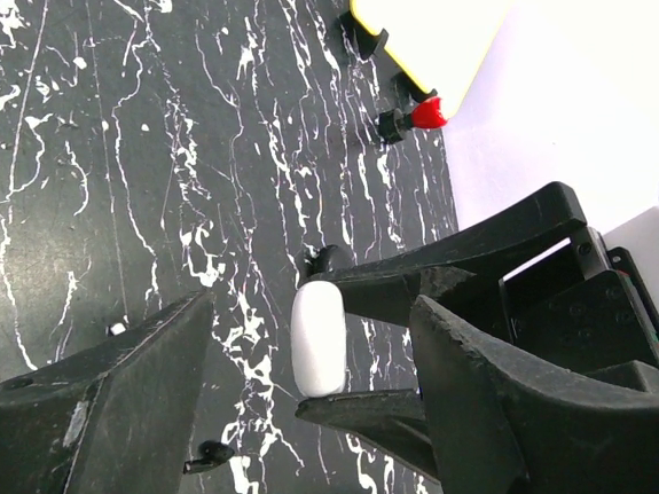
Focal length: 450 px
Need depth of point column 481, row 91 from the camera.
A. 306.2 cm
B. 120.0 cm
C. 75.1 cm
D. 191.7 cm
C
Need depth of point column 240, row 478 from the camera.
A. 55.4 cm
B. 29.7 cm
B
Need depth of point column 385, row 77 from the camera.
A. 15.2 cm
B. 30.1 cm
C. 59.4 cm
C
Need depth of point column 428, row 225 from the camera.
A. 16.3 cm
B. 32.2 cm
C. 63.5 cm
C
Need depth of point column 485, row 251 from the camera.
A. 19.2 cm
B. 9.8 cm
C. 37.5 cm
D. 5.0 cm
A
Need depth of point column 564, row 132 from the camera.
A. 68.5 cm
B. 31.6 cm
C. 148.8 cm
A
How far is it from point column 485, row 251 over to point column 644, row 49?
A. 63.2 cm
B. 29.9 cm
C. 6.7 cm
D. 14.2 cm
A
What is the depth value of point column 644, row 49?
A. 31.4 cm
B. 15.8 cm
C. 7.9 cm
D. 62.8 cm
D
